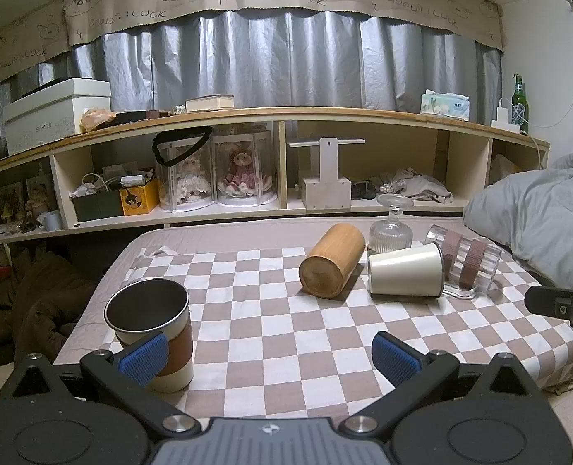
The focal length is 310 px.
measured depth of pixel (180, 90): 102.9 cm
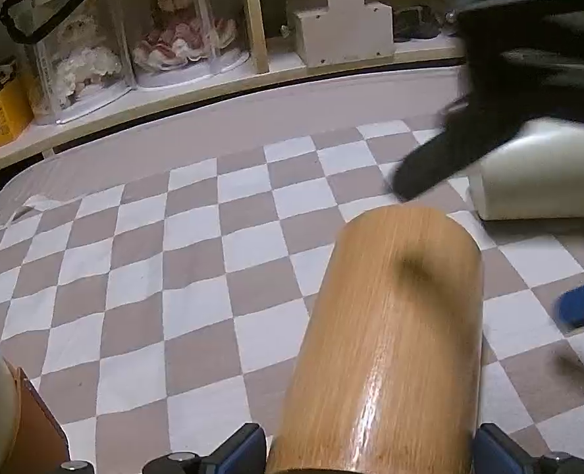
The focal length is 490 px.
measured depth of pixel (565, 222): 28.9 cm
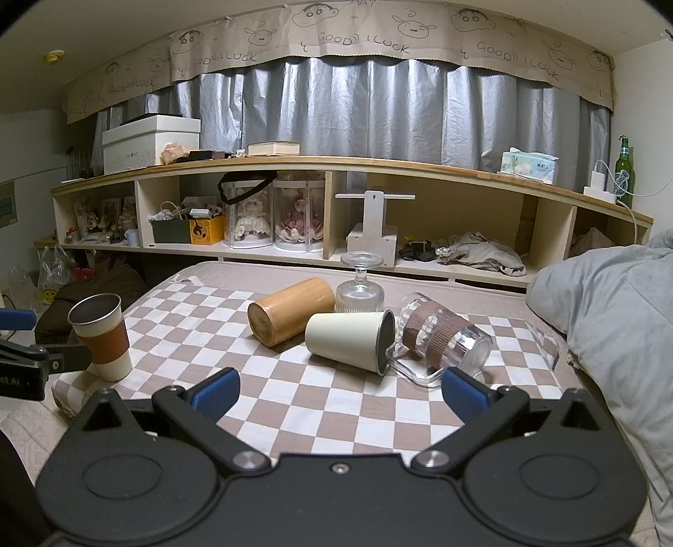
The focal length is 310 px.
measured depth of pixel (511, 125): 90.3 cm
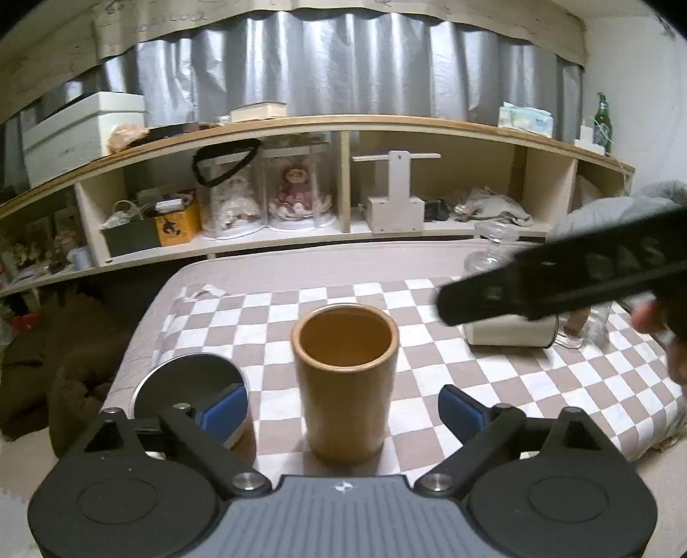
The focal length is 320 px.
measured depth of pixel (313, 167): 72.8 cm
